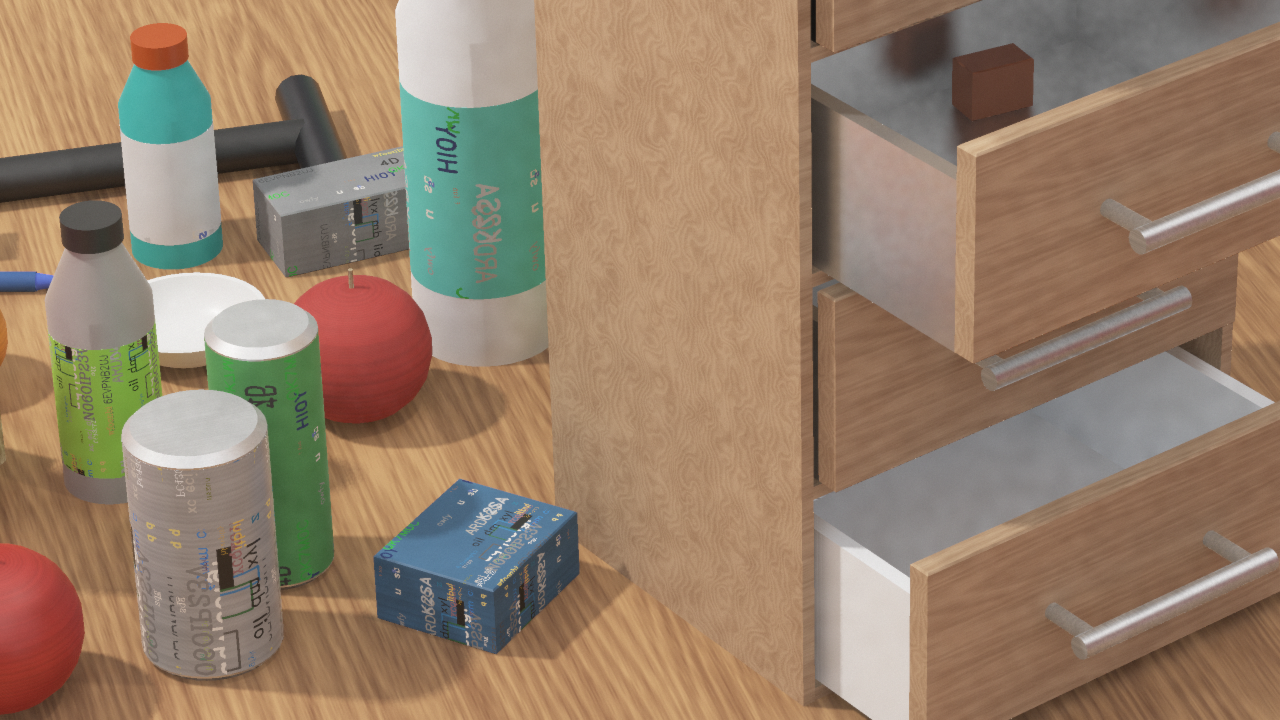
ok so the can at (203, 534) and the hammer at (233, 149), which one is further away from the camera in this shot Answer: hammer
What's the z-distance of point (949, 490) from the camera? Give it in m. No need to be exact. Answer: 2.2
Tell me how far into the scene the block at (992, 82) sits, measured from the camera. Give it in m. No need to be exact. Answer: 2.0
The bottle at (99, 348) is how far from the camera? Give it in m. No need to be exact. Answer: 2.1
